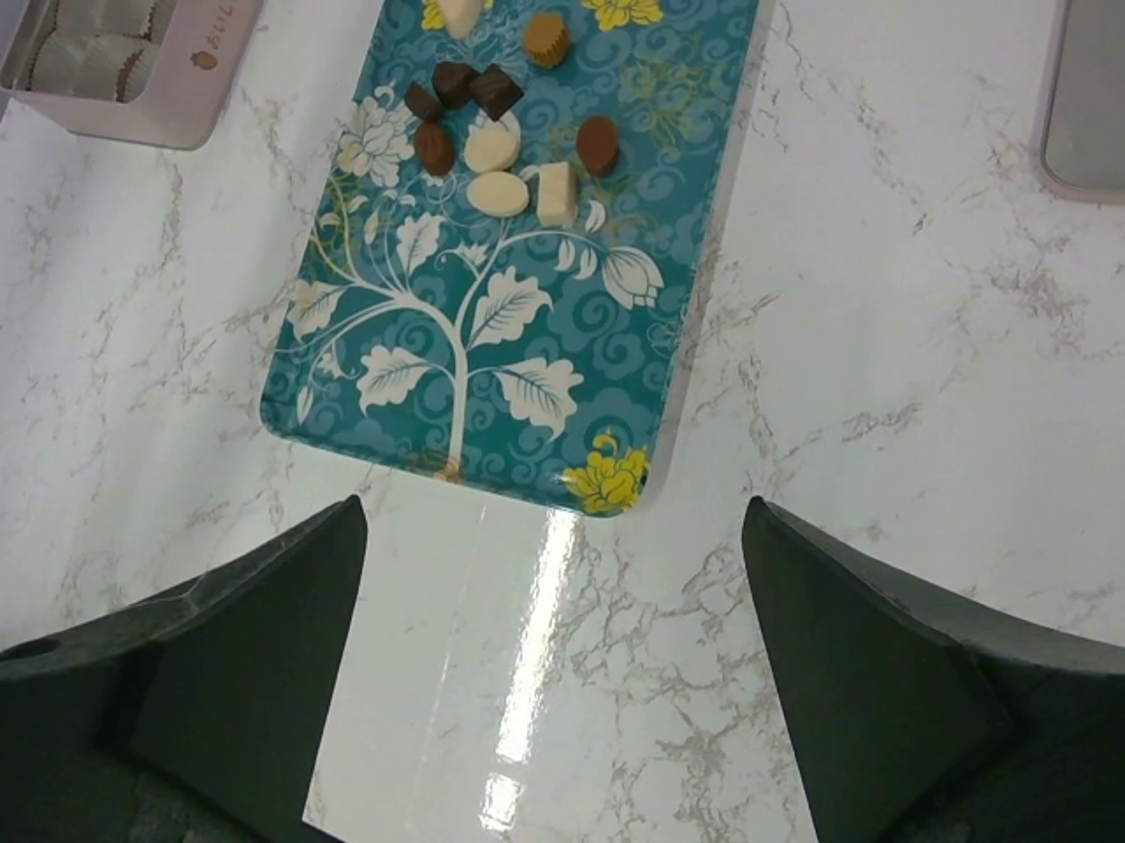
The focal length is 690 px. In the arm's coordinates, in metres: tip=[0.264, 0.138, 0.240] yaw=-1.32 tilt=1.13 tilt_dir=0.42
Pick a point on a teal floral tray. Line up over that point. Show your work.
Teal floral tray: pixel (463, 346)
Where the gripper would land: (699, 560)
Offset right in the picture ≈ -0.137 m
Offset up in the picture ≈ 0.132 m
Picture right, in the arm's axes = (cos(yaw), sin(yaw)) = (cos(-1.32), sin(-1.32)) = (0.248, -0.969)
Picture up, in the arm's axes = (-sin(yaw), cos(yaw)) = (0.969, 0.248)
Move = offset right · picture right + offset up · picture up = -0.137 · (0.248, -0.969) + 0.132 · (0.969, 0.248) = (0.094, 0.165) m
New position = tip + move = (0.264, 0.138) + (0.094, 0.165) = (0.358, 0.303) m
Length of the move = √(0.094² + 0.165²) = 0.190 m
Lined up before the move (within 0.02 m)? 0.190 ≥ 0.02, so no
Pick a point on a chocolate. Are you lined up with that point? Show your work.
Chocolate: pixel (494, 88)
Where the gripper would land: (699, 560)
Offset right in the picture ≈ -0.110 m
Offset up in the picture ≈ 0.297 m
Picture right, in the arm's axes = (cos(yaw), sin(yaw)) = (cos(-1.32), sin(-1.32)) = (0.248, -0.969)
Picture up, in the arm's axes = (-sin(yaw), cos(yaw)) = (0.969, 0.248)
Move = offset right · picture right + offset up · picture up = -0.110 · (0.248, -0.969) + 0.297 · (0.969, 0.248) = (0.261, 0.180) m
New position = tip + move = (0.264, 0.138) + (0.261, 0.180) = (0.525, 0.318) m
Length of the move = √(0.261² + 0.180²) = 0.317 m
Lined up (within 0.02 m)? 0.317 ≥ 0.02, so no
